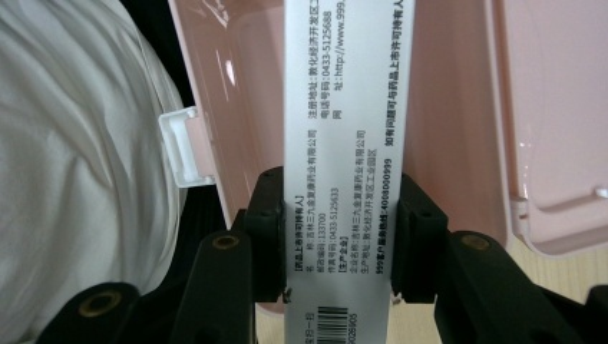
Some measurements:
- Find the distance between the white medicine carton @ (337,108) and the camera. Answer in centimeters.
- It's 7.7 cm away.
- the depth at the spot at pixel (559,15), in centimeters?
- 19.0 cm.
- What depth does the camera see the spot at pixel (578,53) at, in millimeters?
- 196 mm.
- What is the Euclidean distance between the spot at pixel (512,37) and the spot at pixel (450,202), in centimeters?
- They're about 11.5 cm apart.
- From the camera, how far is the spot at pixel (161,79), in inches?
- 12.8 in, roughly.
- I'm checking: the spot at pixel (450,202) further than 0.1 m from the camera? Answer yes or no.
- yes
